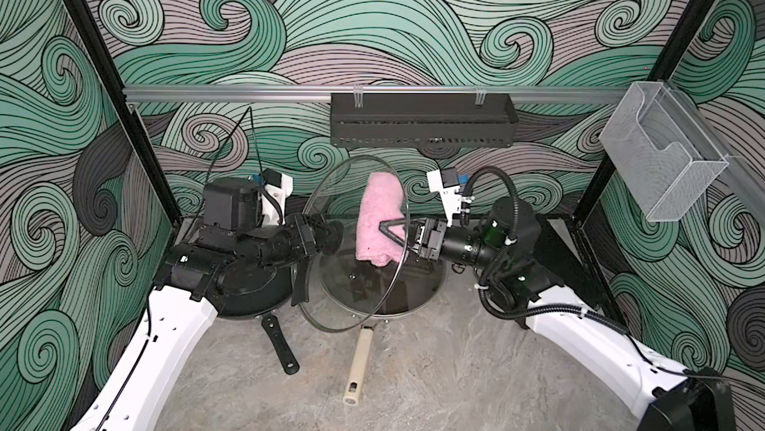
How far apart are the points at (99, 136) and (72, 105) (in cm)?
9.4
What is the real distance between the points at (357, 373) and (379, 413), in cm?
12.6
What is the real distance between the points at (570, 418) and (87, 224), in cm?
106.6
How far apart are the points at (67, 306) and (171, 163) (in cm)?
47.2
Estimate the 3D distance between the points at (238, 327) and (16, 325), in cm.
41.5
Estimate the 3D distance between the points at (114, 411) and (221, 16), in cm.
77.9
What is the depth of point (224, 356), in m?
0.960
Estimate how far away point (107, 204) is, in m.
0.957
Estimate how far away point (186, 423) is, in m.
0.862
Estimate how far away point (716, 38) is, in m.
0.809
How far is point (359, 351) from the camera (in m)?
0.850
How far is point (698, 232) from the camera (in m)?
0.852
